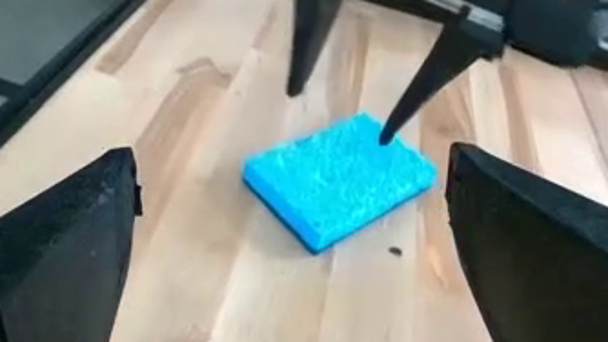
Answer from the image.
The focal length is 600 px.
side shift to align with the sponge near (x=344, y=184): right: 4.3cm
the sponge near (x=344, y=184) offset from the gripper tips along pointing direction: 19.5cm
